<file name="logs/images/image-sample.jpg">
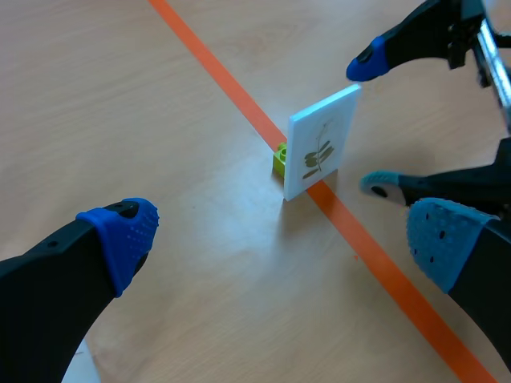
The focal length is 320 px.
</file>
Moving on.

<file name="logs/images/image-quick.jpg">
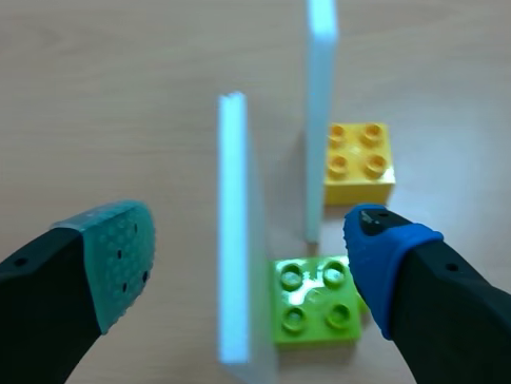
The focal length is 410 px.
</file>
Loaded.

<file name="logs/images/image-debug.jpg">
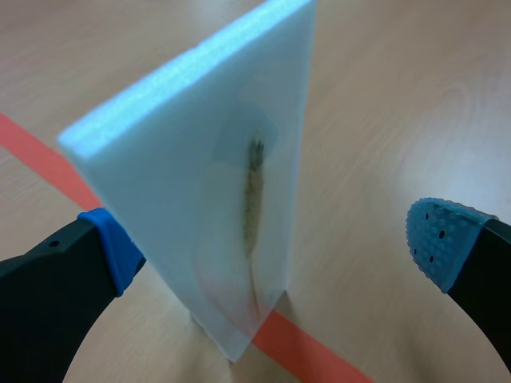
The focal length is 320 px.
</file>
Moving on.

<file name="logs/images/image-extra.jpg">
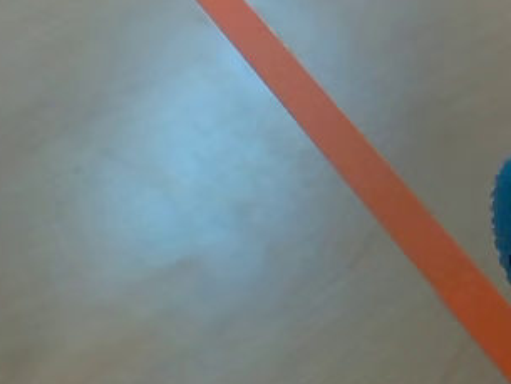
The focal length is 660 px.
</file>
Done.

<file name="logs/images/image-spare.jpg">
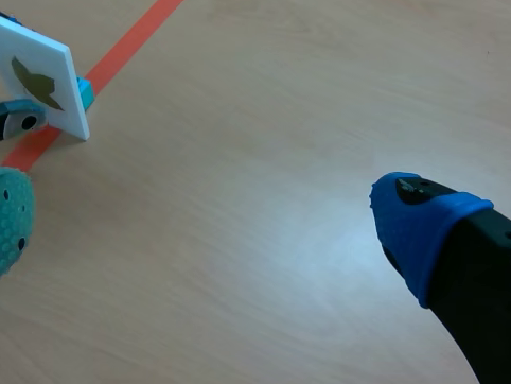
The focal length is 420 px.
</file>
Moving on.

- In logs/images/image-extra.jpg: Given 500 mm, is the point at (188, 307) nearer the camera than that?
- Yes.
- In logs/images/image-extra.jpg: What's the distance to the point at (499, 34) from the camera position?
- Depth: 303 mm.
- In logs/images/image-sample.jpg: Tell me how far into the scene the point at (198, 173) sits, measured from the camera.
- About 278 mm.
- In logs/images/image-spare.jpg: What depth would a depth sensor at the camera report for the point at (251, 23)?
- Approximately 388 mm.
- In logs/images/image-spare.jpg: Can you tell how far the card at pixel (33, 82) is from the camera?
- I'd say 267 mm.
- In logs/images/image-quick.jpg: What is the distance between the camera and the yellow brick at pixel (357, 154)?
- About 180 mm.
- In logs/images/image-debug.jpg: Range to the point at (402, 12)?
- Looks like 297 mm.
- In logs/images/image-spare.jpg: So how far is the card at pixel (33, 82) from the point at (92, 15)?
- I'd say 138 mm.
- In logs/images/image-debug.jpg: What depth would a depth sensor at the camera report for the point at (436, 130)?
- Roughly 217 mm from the viewpoint.
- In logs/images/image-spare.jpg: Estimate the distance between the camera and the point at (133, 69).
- Looks like 350 mm.
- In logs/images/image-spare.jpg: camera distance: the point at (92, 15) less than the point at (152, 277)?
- No.
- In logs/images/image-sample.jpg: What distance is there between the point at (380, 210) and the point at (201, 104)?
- Roughly 197 mm in a straight line.
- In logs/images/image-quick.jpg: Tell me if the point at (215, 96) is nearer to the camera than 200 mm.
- No.
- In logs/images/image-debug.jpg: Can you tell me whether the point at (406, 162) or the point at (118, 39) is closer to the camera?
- The point at (406, 162) is the nearer one.
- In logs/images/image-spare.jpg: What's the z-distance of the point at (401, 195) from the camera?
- Looks like 99 mm.
